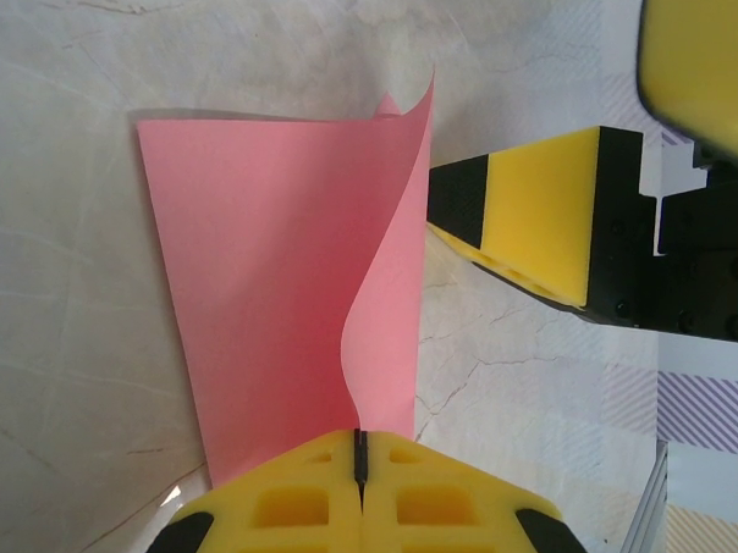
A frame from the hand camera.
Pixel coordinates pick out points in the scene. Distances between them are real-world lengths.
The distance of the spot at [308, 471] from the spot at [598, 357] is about 30.0 centimetres.
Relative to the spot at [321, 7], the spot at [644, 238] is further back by 4.1 centimetres.
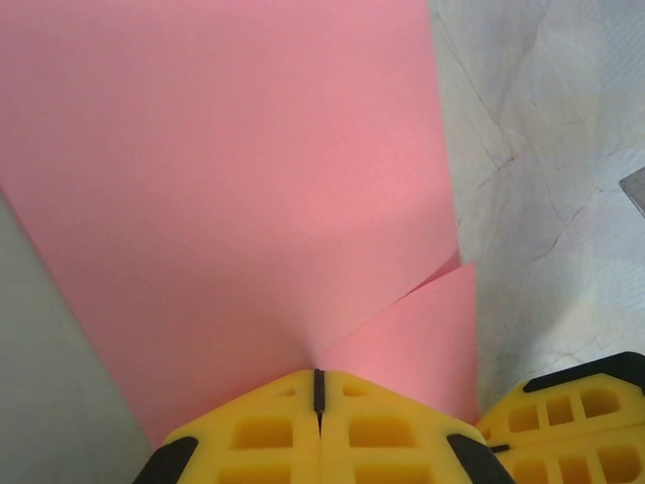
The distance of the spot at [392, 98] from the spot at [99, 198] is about 7.1 centimetres.
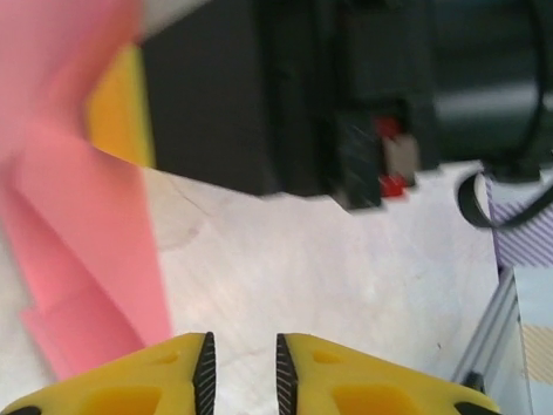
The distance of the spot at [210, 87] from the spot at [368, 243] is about 21.7 centimetres.
